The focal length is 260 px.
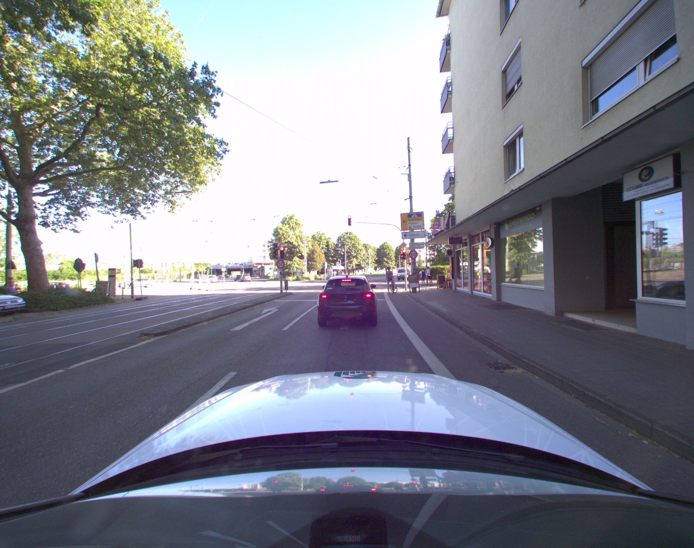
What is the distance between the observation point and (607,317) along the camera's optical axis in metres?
5.97

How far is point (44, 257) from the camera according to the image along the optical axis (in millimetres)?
14667

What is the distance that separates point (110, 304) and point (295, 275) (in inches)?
1827

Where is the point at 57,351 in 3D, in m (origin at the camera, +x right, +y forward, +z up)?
(-5.94, 5.24, -1.58)

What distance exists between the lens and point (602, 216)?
712 centimetres

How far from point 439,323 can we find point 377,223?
566 inches

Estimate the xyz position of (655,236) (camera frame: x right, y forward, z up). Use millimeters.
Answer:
(5416, 4627, 629)

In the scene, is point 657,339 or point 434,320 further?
point 434,320

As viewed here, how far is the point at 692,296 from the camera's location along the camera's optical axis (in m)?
3.92

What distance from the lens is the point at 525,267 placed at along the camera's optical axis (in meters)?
9.77

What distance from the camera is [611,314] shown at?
6.19 m

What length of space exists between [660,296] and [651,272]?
451 millimetres

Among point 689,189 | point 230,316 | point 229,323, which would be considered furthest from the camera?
point 230,316

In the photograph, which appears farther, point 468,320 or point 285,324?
point 285,324

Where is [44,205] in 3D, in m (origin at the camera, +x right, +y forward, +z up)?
(-20.46, 17.27, 4.38)

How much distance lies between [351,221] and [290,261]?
42.2 m

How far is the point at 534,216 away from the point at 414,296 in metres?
7.54

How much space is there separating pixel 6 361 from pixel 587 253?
12929 mm

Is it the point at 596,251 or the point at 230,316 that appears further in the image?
the point at 230,316

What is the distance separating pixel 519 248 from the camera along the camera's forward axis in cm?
1010

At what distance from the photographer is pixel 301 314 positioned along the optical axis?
9746 millimetres

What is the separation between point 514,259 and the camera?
34.4 feet

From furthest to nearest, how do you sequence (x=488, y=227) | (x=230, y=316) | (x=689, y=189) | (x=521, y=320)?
(x=488, y=227)
(x=230, y=316)
(x=521, y=320)
(x=689, y=189)
